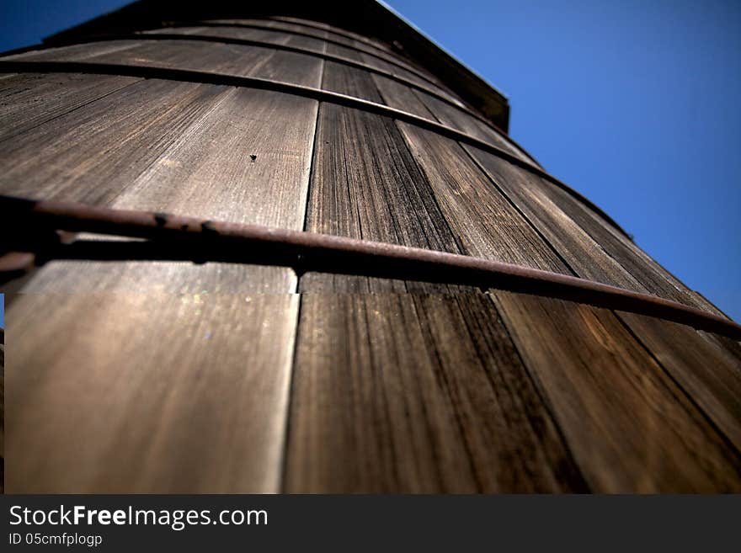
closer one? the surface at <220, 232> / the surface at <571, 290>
surface at <220, 232>
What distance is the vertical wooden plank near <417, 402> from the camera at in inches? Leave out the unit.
7.7
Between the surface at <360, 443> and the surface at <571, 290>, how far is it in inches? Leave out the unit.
7.4
